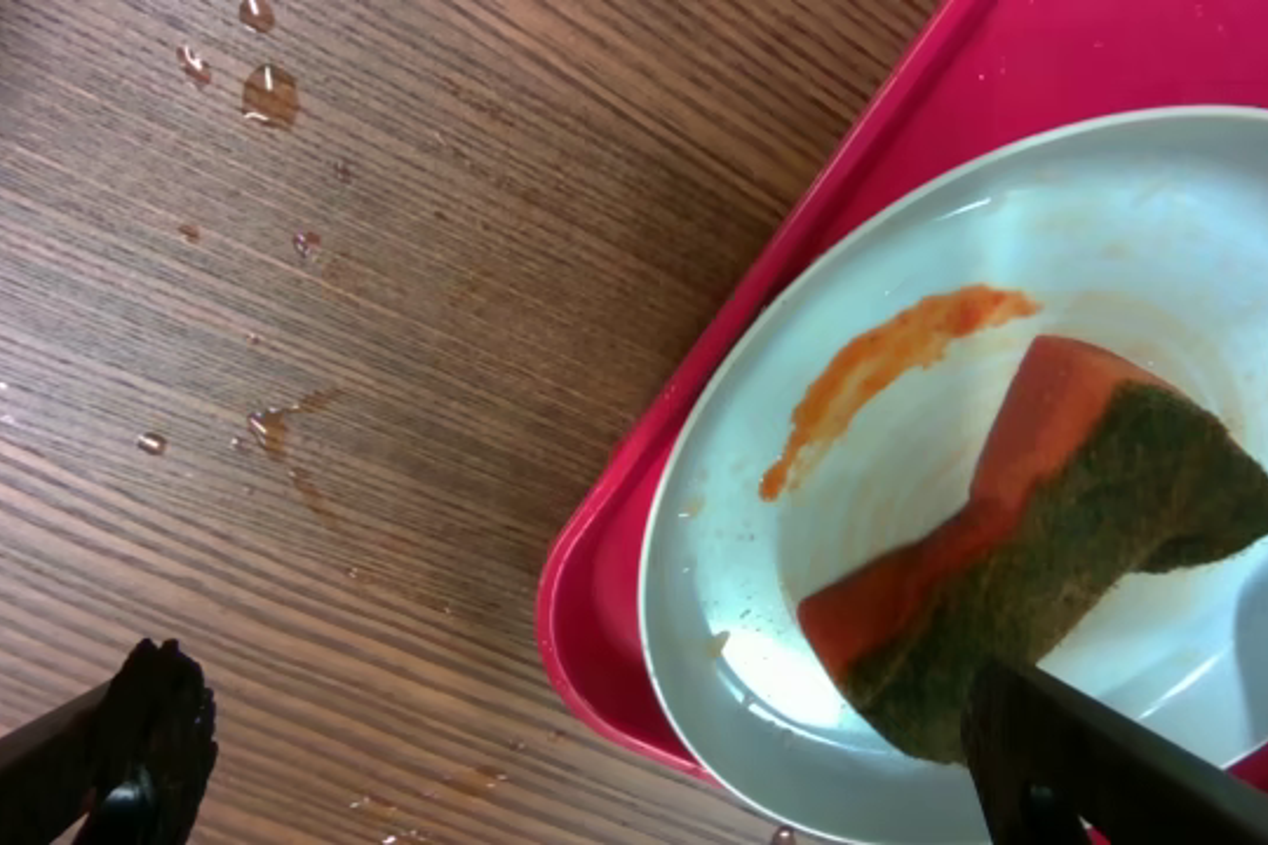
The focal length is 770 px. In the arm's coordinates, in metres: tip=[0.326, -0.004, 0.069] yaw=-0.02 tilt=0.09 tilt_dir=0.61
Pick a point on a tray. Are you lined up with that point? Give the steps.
Tray: at (1020, 66)
Going straight down, the gripper lands at: (556, 435)
Offset right in the picture: about 0.088 m
Offset up in the picture: about 0.075 m
Picture right, in the arm's axes = (cos(yaw), sin(yaw)) = (cos(-0.02), sin(-0.02)) = (1.000, -0.020)
Picture up, in the arm's axes = (-sin(yaw), cos(yaw)) = (0.020, 1.000)
Move = offset right * picture right + offset up * picture up = 0.088 * (1.000, -0.020) + 0.075 * (0.020, 1.000) = (0.089, 0.073) m
Goal = tip + move = (0.326, -0.004) + (0.089, 0.073) = (0.415, 0.069) m
Length of the move = sqrt(0.089^2 + 0.073^2) = 0.115 m
Lined up (within 0.02 m)? 0.115 >= 0.02, so no
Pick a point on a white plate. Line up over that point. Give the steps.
White plate: at (1151, 214)
Going straight down, the gripper lands at: (556, 435)
Offset right in the picture: about 0.120 m
Offset up in the picture: about 0.048 m
Picture right, in the arm's axes = (cos(yaw), sin(yaw)) = (cos(-0.02), sin(-0.02)) = (1.000, -0.020)
Picture up, in the arm's axes = (-sin(yaw), cos(yaw)) = (0.020, 1.000)
Move = offset right * picture right + offset up * picture up = 0.120 * (1.000, -0.020) + 0.048 * (0.020, 1.000) = (0.121, 0.046) m
Goal = tip + move = (0.326, -0.004) + (0.121, 0.046) = (0.447, 0.042) m
Length of the move = sqrt(0.121^2 + 0.046^2) = 0.129 m
Lined up already (within 0.02 m)? 0.129 >= 0.02, so no
